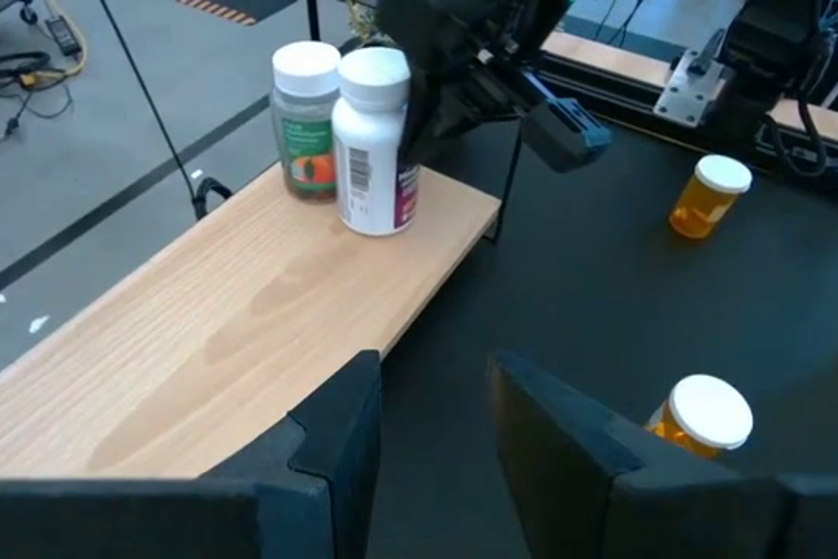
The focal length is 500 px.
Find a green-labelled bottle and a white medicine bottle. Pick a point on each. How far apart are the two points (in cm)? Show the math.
Green-labelled bottle: at (303, 132), depth ≈ 37.6 cm
White medicine bottle: at (373, 148), depth ≈ 35.2 cm
Offset in the image plane ≈ 5.6 cm
Depth offset = 37.6 − 35.2 = 2.4 cm
Total distance = √(offset in the image plane² + depth offset²) = √(5.6² + 2.4²) = 6.1 cm
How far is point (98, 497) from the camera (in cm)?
3.4
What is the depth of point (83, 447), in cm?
29.4
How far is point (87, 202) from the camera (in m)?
1.70
